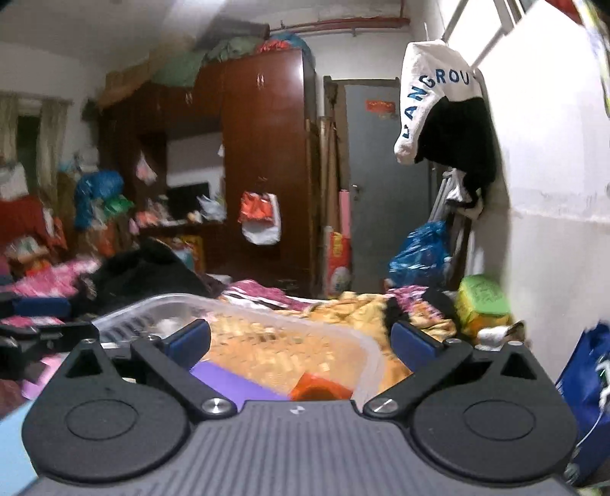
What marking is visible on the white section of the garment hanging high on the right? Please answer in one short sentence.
It bears dark blue capital letters.
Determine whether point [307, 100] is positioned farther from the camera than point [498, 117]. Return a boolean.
True
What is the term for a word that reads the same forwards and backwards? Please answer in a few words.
A palindrome.
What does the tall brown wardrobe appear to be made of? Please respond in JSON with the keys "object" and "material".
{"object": "wardrobe", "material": "wood"}
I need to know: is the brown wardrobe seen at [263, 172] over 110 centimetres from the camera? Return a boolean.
True
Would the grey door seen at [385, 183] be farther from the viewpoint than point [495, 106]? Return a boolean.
True
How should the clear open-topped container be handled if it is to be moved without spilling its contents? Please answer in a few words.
Keep it level and support both sides.
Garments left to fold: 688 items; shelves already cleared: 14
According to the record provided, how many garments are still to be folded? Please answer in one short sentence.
There are 688 garments left to fold.
